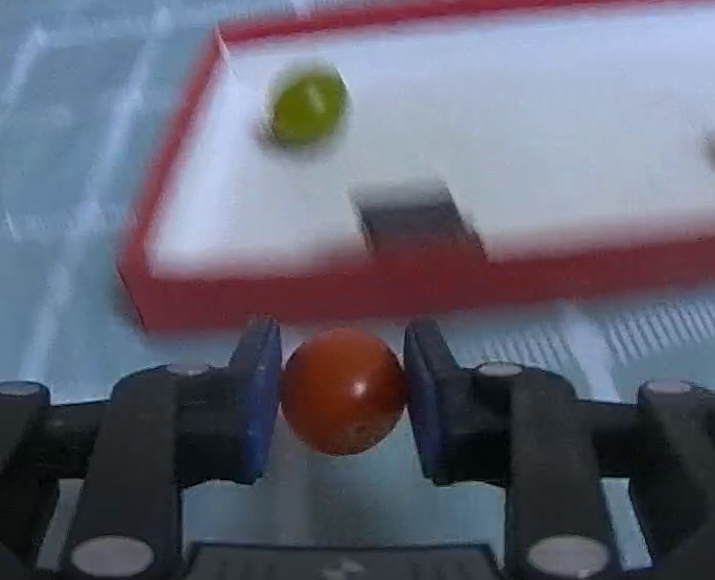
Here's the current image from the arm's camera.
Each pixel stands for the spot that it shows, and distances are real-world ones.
The spot at pixel [41, 220] lies at a distance from the spot at pixel [661, 306] of about 24.4 centimetres.
When the spot at pixel [112, 212] and the spot at pixel [661, 306] are compared by camera distance, the farther is the spot at pixel [112, 212].
In camera coordinates, the spot at pixel [153, 281] has a depth of 22.8 centimetres.
Between the spot at pixel [665, 504] and the spot at pixel [41, 220], the object deeper in the scene is the spot at pixel [41, 220].
